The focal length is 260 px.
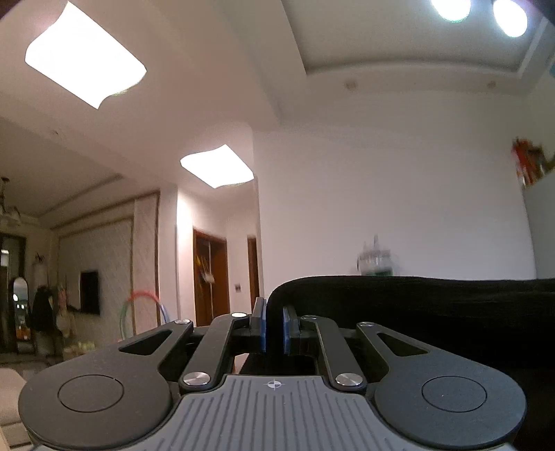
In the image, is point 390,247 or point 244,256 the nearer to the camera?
point 390,247

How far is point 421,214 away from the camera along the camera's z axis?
133.6 centimetres

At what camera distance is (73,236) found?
3.556m

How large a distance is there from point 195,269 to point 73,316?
8.123 feet

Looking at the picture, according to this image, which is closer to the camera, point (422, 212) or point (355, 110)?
point (422, 212)

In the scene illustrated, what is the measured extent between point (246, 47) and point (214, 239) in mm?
2885

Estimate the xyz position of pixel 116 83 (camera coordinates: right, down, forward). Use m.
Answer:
(-0.982, -0.976, 1.171)

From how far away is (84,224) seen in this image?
3.513 meters

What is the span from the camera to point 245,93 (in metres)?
1.439

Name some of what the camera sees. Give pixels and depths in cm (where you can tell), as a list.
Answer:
- black knitted garment (433, 305)
- brown door (210, 277): 371.5 cm
- hoop (138, 308)

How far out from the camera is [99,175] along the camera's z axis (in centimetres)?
269.4

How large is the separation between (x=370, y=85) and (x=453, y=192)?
920 millimetres

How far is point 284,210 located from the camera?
1.592 meters

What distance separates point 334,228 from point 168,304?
84.18 inches

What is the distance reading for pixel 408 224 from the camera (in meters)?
1.352

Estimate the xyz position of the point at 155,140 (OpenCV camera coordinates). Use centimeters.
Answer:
(-104.3, -88.2, 199.8)

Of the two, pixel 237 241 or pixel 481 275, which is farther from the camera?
pixel 237 241

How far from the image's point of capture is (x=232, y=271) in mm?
3890
